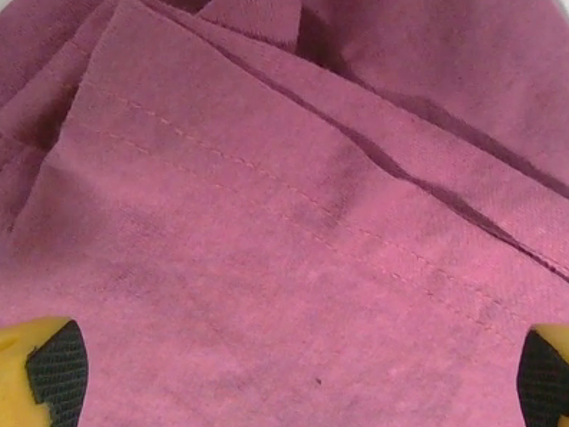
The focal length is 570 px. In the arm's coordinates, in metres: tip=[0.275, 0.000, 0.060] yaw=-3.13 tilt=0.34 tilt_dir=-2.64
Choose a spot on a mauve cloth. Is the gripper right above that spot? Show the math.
Mauve cloth: pixel (288, 135)
Going straight down, the gripper lands at: (246, 235)
Error right in the image ≈ 0.010 m
Error up in the image ≈ 0.024 m
Image right, in the arm's axes = (cos(yaw), sin(yaw)) = (cos(-3.13), sin(-3.13)) = (-1.000, -0.012)
Image up, in the arm's axes = (-sin(yaw), cos(yaw)) = (0.012, -1.000)
Move = error right × image right + error up × image up = 0.010 × (-1.000, -0.012) + 0.024 × (0.012, -1.000) = (-0.010, -0.024) m
Target = tip + move = (0.275, 0.000) + (-0.010, -0.024) = (0.265, -0.024) m
Length of the move = √((-0.010)² + (-0.024)²) = 0.026 m
Lined up (within 0.02 m)? 0.026 ≥ 0.02, so no
